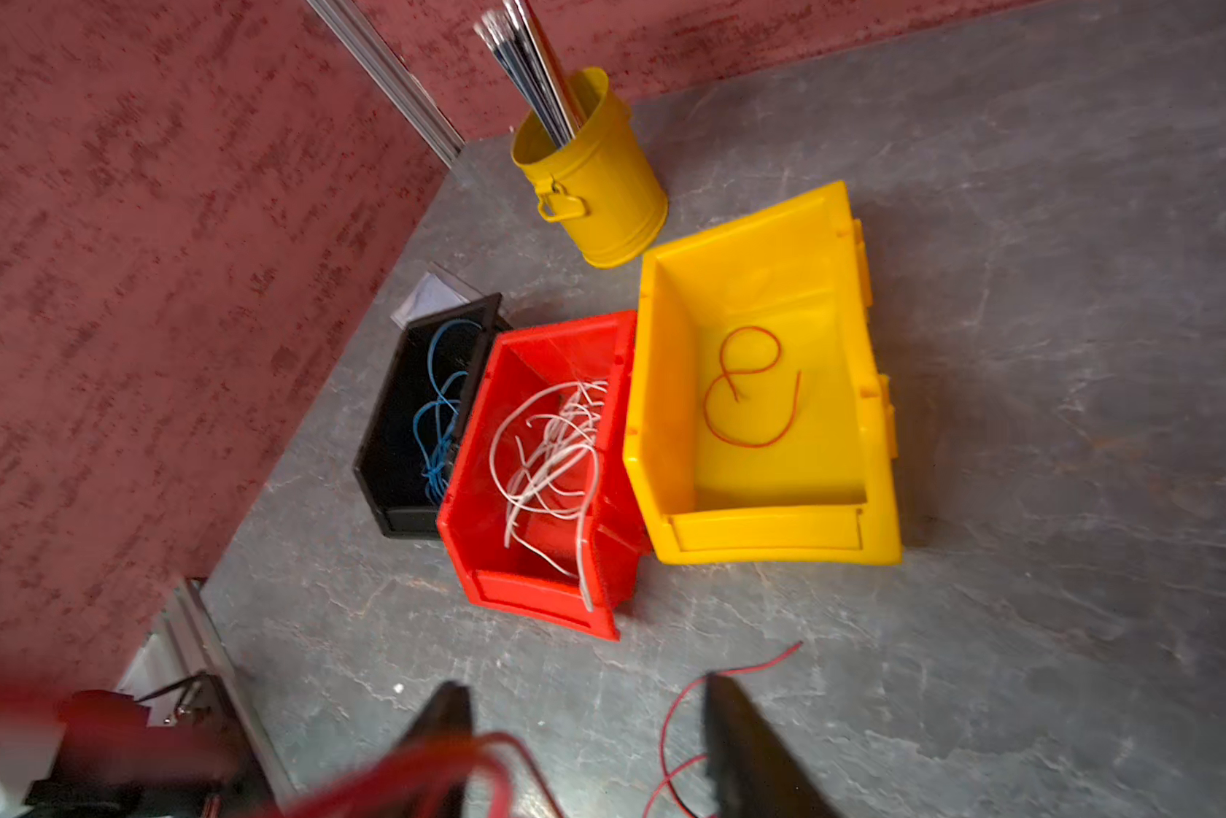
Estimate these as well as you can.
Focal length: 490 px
Of the two, the black bin at (386, 460) and the yellow plastic bin at (698, 305), the one nearest the camera is the yellow plastic bin.
Edge to edge, the yellow plastic bin at (698, 305) spans 4.7 in.
In real life, the yellow plastic bin at (698, 305) is about 7.1 in long.
